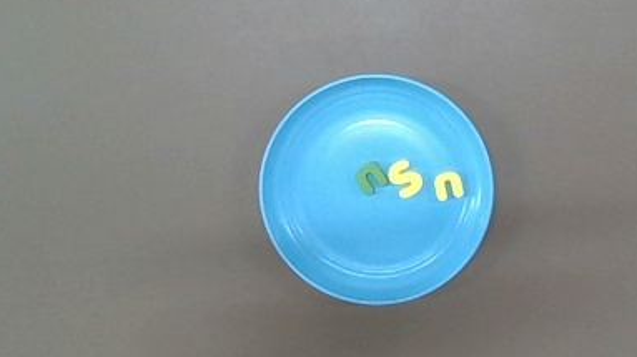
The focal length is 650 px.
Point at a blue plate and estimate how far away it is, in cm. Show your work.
Pixel: (378, 176)
Edges: (260, 189), (493, 189)
Size in pixels = 493 - 260 = 233 px
Actual size ≈ 19.8 cm
Depth = focal length * actual size / size in pixels = 650 * 19.8 / 233 = 55.2 cm
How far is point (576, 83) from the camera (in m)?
0.565
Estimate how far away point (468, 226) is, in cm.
55.9
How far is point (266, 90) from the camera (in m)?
0.559
